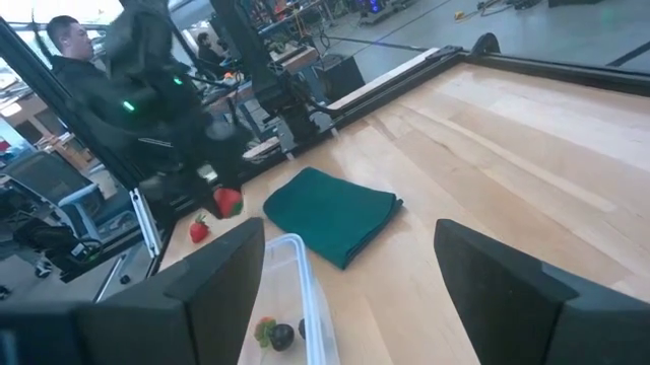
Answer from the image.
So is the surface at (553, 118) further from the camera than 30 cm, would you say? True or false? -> True.
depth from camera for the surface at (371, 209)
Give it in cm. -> 41.0 cm.
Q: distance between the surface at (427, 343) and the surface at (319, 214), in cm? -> 23.5 cm.
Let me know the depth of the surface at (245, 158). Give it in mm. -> 741 mm.
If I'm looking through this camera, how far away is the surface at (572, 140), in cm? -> 35.6 cm.
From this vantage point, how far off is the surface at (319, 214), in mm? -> 461 mm.
